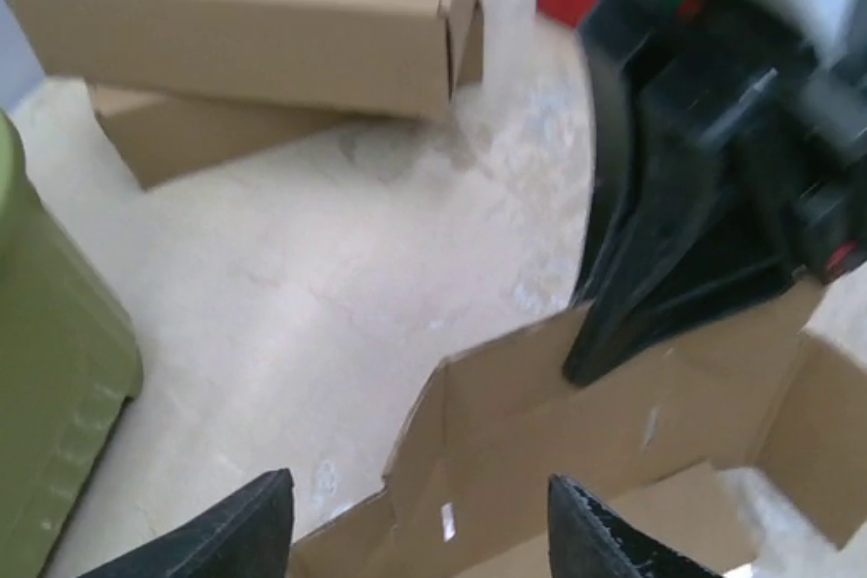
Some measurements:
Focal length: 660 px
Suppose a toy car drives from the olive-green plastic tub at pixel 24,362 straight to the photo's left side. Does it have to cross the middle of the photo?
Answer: No.
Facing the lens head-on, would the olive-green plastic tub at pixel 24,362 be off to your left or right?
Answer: Right.
